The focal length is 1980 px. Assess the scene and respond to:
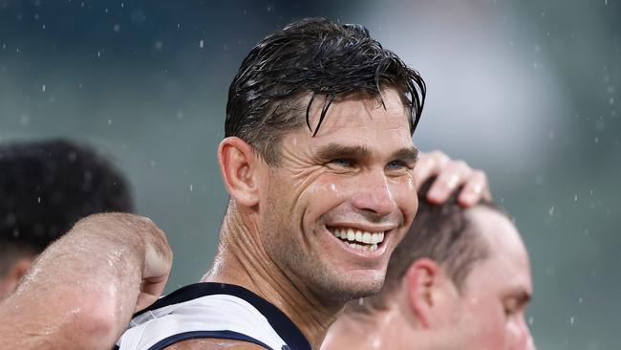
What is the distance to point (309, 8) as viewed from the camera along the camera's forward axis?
17297 mm

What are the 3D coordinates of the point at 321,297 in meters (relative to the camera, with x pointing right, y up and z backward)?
(0.03, -0.32, -5.23)

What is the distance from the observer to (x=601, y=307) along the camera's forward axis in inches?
744

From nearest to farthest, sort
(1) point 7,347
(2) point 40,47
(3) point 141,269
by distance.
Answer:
(1) point 7,347
(3) point 141,269
(2) point 40,47

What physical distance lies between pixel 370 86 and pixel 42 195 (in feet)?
9.93

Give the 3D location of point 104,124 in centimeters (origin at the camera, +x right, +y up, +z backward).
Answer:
(-173, 42, -1662)

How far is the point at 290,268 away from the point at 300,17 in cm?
1222

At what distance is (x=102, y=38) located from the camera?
54.8 ft

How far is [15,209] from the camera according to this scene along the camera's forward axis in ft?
25.5

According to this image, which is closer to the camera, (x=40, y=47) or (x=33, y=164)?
(x=33, y=164)

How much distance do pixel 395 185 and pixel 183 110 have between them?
11.8 m

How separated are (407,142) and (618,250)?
46.5ft

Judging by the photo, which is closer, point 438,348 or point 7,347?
point 7,347

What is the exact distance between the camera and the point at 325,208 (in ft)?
16.5

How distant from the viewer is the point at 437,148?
17.6 m

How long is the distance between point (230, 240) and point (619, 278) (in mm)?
14041

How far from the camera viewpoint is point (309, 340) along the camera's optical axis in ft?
17.5

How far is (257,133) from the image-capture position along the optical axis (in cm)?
519

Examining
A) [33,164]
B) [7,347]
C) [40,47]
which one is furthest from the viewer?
[40,47]

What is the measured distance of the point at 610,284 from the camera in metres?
19.0

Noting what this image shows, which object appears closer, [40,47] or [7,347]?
[7,347]

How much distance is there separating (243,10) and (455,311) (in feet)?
30.2

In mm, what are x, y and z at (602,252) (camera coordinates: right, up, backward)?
(2806, -749, -19031)
